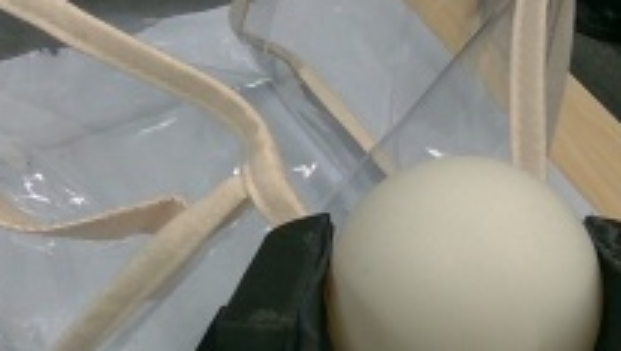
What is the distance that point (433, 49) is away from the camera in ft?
1.547

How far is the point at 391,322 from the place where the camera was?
0.078 m

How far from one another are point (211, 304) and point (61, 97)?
0.163 meters

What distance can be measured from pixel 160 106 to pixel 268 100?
0.065m

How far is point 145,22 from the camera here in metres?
0.445

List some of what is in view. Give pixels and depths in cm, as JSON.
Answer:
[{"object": "cream-coloured ball", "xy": [463, 292], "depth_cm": 7.4}]

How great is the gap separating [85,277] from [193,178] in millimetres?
80

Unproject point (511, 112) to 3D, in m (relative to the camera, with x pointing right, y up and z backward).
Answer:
(0.059, 0.019, -0.188)

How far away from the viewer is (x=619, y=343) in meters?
0.076

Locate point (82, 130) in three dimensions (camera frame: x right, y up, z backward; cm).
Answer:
(-12.8, 2.4, -39.6)

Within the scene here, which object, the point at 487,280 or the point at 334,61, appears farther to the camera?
the point at 334,61

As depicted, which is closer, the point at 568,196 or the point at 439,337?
the point at 439,337

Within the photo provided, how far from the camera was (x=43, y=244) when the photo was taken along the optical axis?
347mm

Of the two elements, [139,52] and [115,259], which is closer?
[139,52]

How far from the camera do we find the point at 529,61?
0.611 ft

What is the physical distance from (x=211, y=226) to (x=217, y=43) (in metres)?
0.292

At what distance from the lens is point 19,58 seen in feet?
1.388

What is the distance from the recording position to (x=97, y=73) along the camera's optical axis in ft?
1.375
